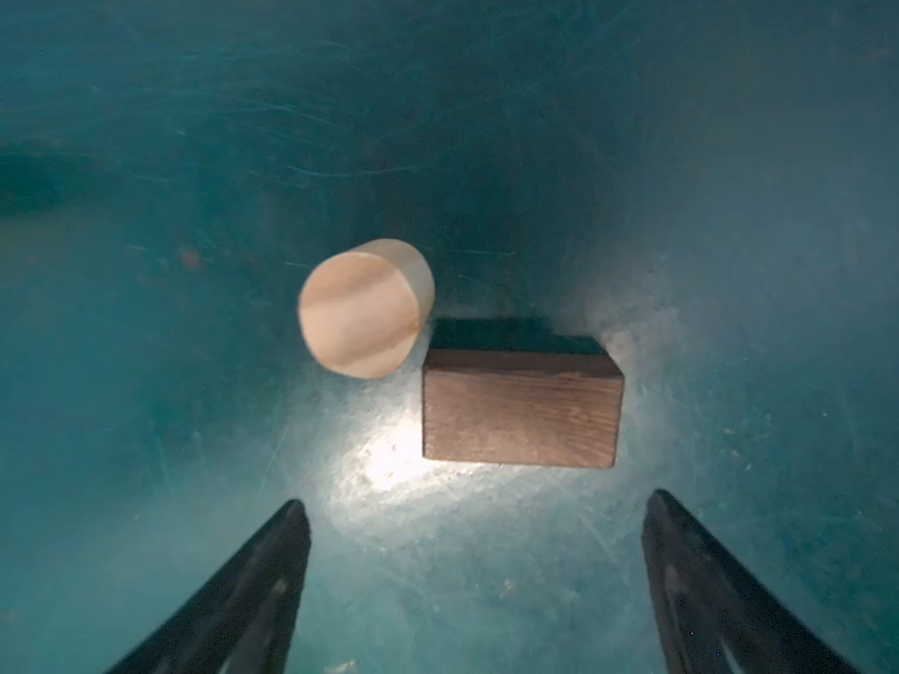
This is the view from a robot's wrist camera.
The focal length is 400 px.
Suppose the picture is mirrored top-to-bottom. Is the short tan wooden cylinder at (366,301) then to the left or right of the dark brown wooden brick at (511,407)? left
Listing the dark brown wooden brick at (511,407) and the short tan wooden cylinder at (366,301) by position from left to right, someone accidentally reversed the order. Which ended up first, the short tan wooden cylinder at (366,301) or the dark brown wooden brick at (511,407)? the dark brown wooden brick
